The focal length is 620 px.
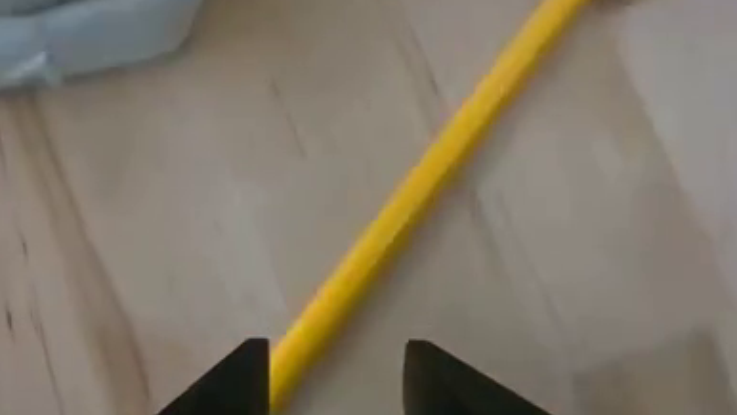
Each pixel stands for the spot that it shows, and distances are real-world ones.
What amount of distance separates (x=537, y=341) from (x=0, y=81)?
12.6cm

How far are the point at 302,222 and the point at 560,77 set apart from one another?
65 mm

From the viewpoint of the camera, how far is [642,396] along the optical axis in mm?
132

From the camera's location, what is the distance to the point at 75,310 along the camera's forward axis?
12.8 cm

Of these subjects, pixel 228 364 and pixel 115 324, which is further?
pixel 115 324

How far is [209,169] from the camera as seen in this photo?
13.6 cm

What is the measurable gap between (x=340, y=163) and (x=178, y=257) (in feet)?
0.14

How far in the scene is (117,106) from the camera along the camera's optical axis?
0.14m

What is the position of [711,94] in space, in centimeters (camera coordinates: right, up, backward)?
(7.3, 2.4, -14.6)

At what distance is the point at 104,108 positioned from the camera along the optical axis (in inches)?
5.41

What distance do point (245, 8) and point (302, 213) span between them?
1.96 inches

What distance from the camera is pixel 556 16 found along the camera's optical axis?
0.14 meters

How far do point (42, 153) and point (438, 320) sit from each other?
0.10 meters

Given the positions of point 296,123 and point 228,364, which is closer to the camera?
point 228,364

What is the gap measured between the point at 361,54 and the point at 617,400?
3.62 inches

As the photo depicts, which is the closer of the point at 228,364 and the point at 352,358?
the point at 228,364

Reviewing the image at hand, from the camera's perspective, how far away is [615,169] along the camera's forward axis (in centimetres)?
14.2

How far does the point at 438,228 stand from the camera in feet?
0.45

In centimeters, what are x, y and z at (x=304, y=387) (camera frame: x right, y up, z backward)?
(-1.4, -3.8, -12.8)

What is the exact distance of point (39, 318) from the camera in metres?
0.13

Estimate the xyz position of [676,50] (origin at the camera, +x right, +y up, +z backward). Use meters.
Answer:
(0.067, 0.034, -0.148)
